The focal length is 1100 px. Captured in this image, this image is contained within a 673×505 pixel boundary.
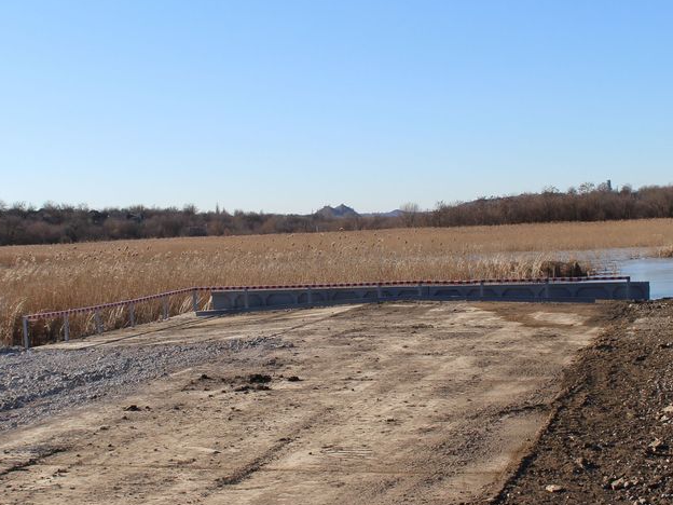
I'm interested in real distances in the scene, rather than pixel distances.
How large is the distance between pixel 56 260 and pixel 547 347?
33.9 m

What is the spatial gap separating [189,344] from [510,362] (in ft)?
18.9

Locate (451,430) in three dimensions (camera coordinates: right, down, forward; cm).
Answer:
(107, 165, 1018)

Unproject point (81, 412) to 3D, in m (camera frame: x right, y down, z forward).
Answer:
(-2.73, 1.72, 11.69)

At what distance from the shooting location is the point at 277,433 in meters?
10.3

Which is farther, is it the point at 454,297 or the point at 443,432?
the point at 454,297

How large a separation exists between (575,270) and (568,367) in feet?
72.4

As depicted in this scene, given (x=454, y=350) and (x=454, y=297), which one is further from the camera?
(x=454, y=297)

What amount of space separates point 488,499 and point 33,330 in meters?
18.4

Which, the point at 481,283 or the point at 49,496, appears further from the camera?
the point at 481,283

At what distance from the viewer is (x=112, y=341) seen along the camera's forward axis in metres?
19.9

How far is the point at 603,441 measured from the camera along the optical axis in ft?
30.3

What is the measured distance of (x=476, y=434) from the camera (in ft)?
32.5

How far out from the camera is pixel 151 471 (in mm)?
8900

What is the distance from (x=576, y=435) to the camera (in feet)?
31.3

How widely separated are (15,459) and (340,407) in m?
3.56

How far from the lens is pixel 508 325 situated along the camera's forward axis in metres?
19.8

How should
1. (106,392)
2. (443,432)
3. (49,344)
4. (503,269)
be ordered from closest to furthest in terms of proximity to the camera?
(443,432) < (106,392) < (49,344) < (503,269)

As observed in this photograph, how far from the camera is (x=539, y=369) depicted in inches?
552

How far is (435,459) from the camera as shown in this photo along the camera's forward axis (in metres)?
8.96

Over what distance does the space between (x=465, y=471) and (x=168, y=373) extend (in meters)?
6.80

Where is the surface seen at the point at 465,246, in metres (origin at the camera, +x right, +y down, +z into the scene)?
(6.10, -0.26, 52.20)

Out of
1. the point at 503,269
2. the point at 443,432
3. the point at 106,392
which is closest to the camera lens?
the point at 443,432
